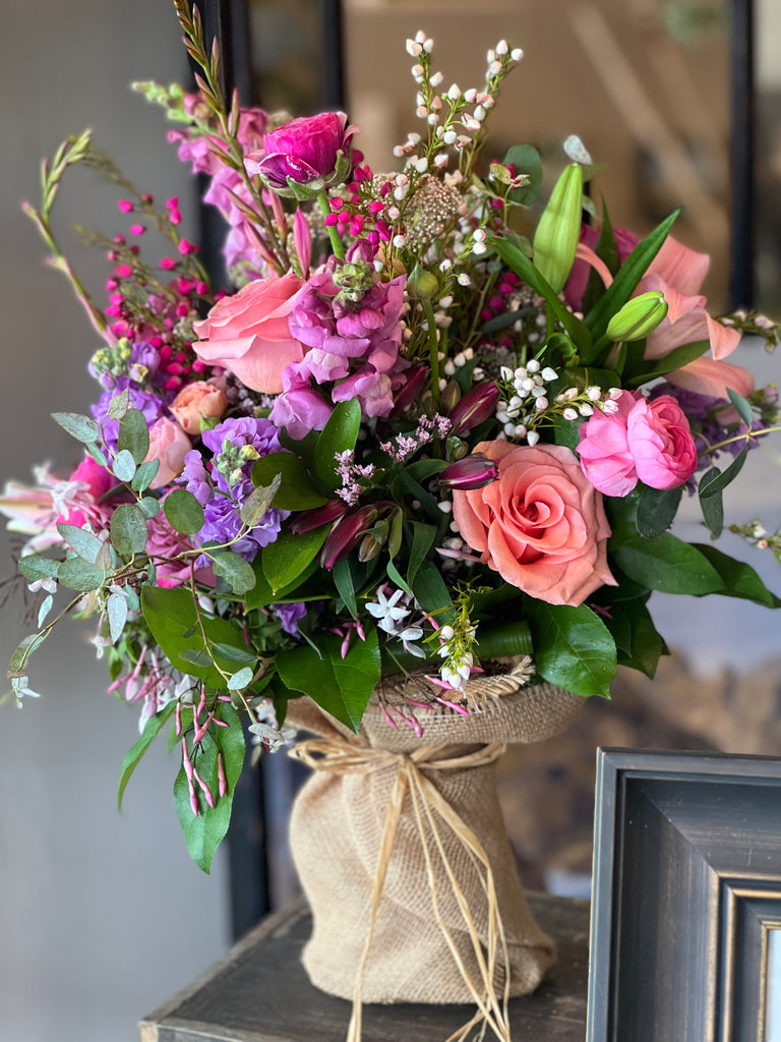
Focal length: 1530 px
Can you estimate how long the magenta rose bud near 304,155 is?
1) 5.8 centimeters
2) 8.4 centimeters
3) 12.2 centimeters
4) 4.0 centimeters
1) 5.8 centimeters

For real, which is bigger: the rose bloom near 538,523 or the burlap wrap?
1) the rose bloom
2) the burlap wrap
2) the burlap wrap

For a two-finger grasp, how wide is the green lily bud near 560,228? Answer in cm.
2.3 centimeters

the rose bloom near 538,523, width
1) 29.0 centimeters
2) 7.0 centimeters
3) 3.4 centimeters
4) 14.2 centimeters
2) 7.0 centimeters

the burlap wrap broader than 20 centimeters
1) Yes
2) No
2) No

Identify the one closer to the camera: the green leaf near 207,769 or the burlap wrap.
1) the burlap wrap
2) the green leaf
2) the green leaf

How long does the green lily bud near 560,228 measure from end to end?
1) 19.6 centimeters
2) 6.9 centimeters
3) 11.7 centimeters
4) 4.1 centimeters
2) 6.9 centimeters

